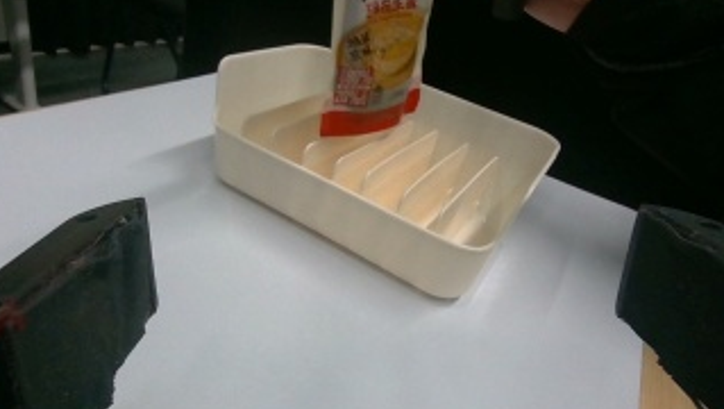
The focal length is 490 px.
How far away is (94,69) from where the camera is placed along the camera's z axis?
2.085 meters

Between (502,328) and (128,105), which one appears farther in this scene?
(128,105)

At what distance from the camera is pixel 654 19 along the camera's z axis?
338mm

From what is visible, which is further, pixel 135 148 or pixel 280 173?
pixel 135 148

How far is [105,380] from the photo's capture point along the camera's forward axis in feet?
0.239

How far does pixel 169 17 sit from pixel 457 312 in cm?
155.5

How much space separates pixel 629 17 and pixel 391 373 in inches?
11.26

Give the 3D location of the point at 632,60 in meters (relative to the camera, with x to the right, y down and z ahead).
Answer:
(0.192, -0.103, 0.358)

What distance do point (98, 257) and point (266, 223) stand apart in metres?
0.287

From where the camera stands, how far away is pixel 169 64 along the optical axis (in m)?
2.309

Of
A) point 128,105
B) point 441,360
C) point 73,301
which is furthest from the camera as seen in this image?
point 128,105

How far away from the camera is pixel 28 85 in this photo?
1574mm

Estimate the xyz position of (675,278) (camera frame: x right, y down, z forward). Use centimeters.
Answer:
(4.9, 1.2, 8.0)

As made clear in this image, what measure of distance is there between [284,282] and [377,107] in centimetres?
13.5

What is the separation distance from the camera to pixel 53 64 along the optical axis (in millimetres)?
2033

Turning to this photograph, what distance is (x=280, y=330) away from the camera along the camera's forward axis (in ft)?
0.893

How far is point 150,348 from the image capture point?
24.1cm
